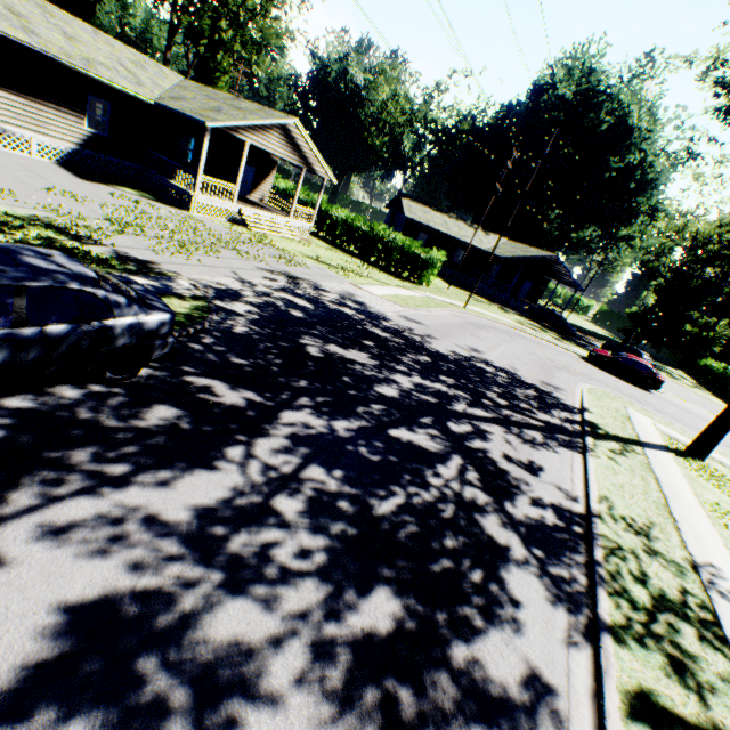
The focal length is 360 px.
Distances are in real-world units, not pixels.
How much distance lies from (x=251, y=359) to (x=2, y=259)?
428cm

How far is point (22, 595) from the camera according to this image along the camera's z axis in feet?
10.3

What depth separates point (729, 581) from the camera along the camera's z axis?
24.5ft

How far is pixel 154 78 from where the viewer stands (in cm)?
2134

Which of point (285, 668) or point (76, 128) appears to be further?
point (76, 128)

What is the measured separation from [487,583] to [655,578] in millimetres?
3836

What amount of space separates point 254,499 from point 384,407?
13.9 feet

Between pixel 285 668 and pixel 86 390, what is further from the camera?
pixel 86 390

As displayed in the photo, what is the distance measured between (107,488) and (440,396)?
26.8 feet

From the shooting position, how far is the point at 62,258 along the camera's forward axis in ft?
17.7

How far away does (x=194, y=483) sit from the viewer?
4.79 m

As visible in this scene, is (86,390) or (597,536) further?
(597,536)

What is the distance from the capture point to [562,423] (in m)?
12.6

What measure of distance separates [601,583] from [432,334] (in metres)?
11.7

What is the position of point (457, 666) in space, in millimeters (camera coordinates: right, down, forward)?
(1020, 3309, 4004)

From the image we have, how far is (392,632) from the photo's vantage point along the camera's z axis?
406 cm

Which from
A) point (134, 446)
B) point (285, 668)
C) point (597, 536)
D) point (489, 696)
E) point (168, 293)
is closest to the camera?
point (285, 668)

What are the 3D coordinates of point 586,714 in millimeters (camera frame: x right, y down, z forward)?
(2483, 3914, 4086)

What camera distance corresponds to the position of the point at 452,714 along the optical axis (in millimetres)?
3578

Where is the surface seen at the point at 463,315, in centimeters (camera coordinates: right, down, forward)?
(661, -332, 2444)

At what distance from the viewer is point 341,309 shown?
565 inches

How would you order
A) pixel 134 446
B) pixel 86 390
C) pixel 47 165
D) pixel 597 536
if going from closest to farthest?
pixel 134 446, pixel 86 390, pixel 597 536, pixel 47 165

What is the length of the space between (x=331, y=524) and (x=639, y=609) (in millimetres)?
5077
